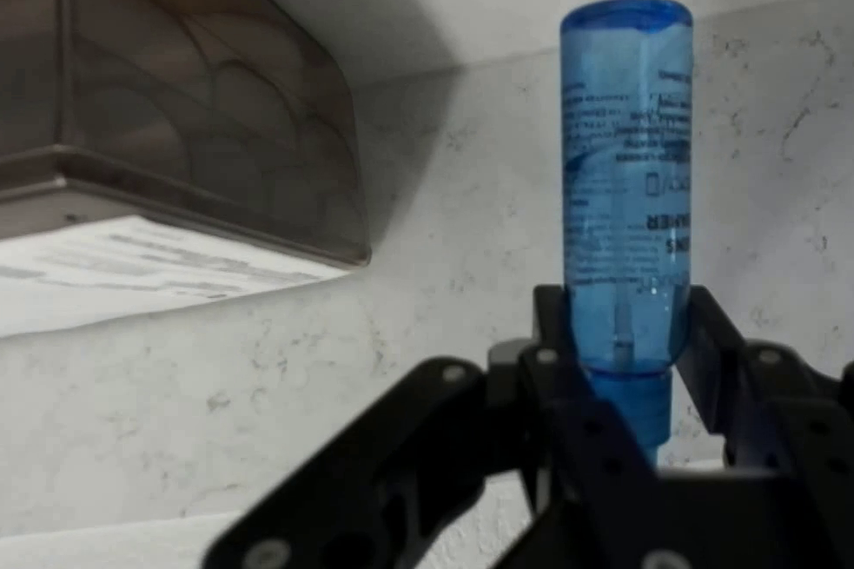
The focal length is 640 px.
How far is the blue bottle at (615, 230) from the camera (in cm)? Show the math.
Actual span ≈ 3.0 cm
Edges: (563, 230), (690, 230)
Apparent span = 690 - 563 = 127 px
Distance = focal length * actual span / apparent span = 640 * 3.0 / 127 = 15.1 cm
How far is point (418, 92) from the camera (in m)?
0.250
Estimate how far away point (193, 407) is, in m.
0.248
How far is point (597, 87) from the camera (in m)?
0.145
